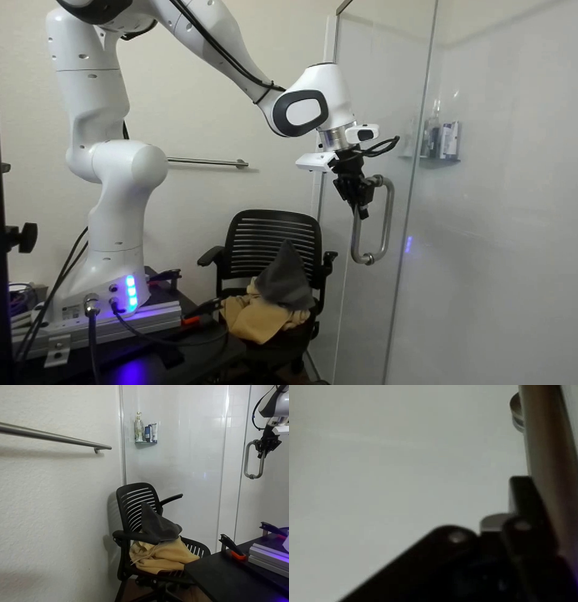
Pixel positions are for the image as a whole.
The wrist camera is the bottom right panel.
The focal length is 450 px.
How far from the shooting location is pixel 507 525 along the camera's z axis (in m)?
0.128

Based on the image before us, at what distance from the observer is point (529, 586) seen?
95mm

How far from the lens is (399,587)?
10.3cm

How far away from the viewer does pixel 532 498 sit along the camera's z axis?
0.146m

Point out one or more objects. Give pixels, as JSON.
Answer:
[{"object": "bar", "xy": [548, 414]}]
